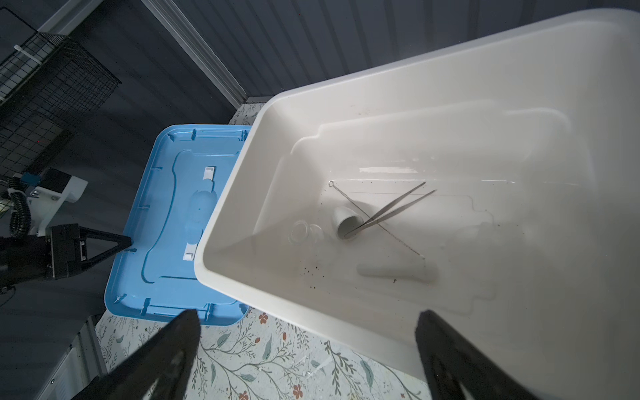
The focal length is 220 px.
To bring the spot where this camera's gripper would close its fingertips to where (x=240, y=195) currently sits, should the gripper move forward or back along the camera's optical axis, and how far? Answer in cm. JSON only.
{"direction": "forward", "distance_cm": 18.5}

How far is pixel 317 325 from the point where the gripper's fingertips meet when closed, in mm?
60

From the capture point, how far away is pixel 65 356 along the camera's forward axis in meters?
0.561

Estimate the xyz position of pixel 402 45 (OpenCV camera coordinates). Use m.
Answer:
(0.163, -0.241, 0.388)

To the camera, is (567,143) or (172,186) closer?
(567,143)

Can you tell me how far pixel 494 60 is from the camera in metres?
0.184

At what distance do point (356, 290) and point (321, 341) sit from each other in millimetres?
79

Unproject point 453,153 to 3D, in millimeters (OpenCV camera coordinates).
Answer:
(178, -47, 273)

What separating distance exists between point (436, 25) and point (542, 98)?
0.220 metres

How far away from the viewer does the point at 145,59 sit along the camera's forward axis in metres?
0.578

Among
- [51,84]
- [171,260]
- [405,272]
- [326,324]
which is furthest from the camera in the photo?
[51,84]

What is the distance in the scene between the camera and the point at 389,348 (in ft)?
0.401

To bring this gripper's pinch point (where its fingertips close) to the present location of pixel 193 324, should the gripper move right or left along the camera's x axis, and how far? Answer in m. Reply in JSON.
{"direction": "left", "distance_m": 0.045}

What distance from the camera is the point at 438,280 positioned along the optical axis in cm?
27.0

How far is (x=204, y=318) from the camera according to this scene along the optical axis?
33.7 centimetres

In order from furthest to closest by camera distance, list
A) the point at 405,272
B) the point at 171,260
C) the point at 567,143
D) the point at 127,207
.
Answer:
the point at 127,207 > the point at 171,260 > the point at 405,272 > the point at 567,143

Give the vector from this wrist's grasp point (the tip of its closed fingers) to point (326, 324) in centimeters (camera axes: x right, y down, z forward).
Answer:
(1.3, 2.7, 5.0)

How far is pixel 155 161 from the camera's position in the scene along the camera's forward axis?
1.412 feet

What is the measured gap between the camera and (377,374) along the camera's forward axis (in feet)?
0.846

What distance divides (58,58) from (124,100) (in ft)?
0.411

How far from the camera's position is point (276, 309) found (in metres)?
0.166

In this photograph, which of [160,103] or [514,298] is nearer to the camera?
[514,298]

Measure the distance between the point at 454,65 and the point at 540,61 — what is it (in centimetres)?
5.8

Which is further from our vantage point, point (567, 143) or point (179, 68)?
point (179, 68)

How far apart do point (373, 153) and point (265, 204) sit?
0.169 m

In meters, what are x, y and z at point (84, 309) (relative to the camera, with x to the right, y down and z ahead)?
(-0.585, 0.284, 0.588)

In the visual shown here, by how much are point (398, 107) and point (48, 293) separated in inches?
32.53
